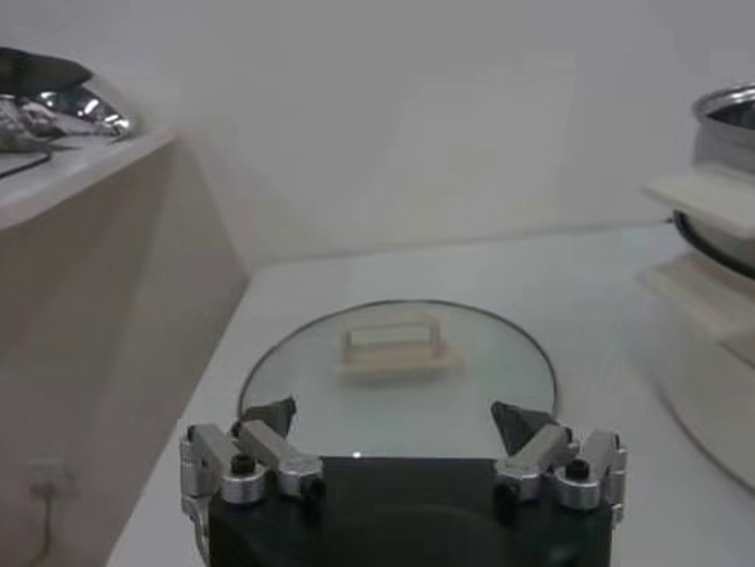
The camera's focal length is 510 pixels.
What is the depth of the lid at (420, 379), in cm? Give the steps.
True span: about 28.2 cm
Edges: (248, 379), (553, 379)
Span in the image = 553 - 248 = 305 px
Distance = focal length * true span / span in the image = 510 * 28.2 / 305 = 47.2 cm
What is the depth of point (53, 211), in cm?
70.1
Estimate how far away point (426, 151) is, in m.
0.660
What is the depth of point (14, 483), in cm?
95.1
